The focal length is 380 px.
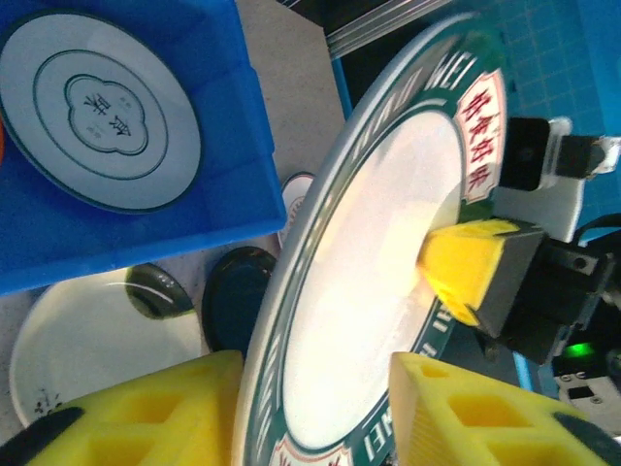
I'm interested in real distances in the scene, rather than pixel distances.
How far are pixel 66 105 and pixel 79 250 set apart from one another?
117 mm

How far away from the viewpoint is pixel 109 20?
0.333 meters

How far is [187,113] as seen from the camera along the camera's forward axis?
39.3 centimetres

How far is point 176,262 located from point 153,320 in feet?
0.203

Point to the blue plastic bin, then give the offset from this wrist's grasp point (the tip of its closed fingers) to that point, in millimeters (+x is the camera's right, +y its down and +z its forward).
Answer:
(223, 204), offset (-93, -64, 308)

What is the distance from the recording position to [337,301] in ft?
0.381

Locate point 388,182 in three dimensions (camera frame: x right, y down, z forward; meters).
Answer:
(0.025, -0.016, 0.122)

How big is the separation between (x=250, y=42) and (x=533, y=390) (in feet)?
2.498

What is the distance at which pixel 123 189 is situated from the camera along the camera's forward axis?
32.0cm

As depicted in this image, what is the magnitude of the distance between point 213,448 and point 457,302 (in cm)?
13.6

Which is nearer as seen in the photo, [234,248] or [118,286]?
[118,286]

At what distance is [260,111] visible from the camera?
37.5 cm

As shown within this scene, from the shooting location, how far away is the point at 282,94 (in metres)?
0.593

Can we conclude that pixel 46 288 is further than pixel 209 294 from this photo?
No

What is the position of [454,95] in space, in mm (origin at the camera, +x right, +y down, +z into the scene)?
(48, -46, 125)

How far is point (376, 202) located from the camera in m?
0.121

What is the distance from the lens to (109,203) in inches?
11.90

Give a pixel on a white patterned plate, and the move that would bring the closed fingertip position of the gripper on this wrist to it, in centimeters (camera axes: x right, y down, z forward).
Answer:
(97,107), offset (-18.5, -14.2, 22.9)

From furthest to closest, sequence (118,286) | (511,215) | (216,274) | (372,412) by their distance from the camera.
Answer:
(216,274)
(118,286)
(511,215)
(372,412)
